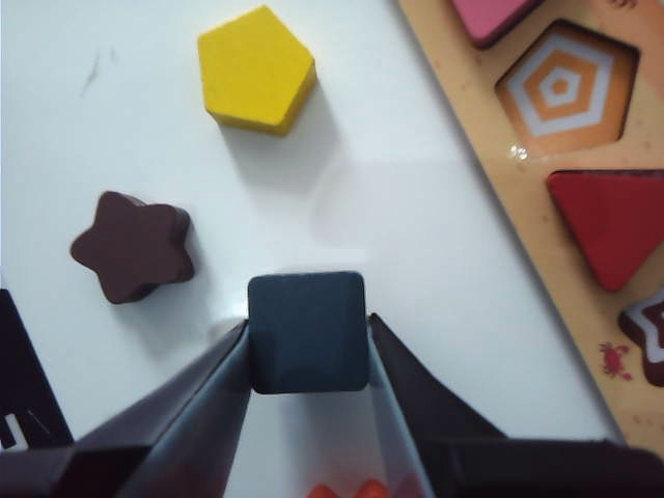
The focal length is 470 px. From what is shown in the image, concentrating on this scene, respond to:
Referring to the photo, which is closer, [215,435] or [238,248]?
[215,435]

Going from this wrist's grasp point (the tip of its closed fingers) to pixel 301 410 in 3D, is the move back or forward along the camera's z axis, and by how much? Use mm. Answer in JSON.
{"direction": "forward", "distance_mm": 55}

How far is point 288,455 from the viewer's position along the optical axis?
15.1 centimetres

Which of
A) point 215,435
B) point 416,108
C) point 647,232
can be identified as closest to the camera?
point 215,435

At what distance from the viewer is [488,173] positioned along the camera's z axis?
139 mm

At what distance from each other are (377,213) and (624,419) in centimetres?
9.5

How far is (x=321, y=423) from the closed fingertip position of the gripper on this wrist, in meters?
0.058

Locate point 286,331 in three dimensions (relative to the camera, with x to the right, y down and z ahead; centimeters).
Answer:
(-1.4, 2.3, 12.6)

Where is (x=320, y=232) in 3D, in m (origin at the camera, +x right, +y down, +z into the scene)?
(-0.006, -0.005, 0.149)

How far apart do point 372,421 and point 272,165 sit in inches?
3.42

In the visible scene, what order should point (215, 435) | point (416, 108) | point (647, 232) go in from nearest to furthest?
point (215, 435) → point (647, 232) → point (416, 108)

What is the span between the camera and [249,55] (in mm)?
136

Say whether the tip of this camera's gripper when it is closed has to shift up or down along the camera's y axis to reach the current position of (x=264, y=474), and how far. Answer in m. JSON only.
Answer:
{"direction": "down", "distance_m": 0.036}

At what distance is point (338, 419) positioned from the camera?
0.150 metres

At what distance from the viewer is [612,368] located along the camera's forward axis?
138 millimetres

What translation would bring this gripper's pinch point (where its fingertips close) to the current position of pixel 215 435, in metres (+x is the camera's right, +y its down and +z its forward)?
(-0.016, 0.001, 0.001)

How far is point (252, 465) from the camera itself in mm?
152

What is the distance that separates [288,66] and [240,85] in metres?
0.015

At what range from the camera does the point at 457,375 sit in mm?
147

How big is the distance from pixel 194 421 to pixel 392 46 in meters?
0.117

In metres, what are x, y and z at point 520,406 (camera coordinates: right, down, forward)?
(0.056, 0.049, 0.145)

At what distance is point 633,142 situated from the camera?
127 mm

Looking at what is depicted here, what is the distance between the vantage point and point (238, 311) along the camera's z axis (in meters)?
0.151

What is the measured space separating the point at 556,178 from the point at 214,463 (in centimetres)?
11.1

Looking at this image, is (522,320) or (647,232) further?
(522,320)

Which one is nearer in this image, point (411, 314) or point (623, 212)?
point (623, 212)
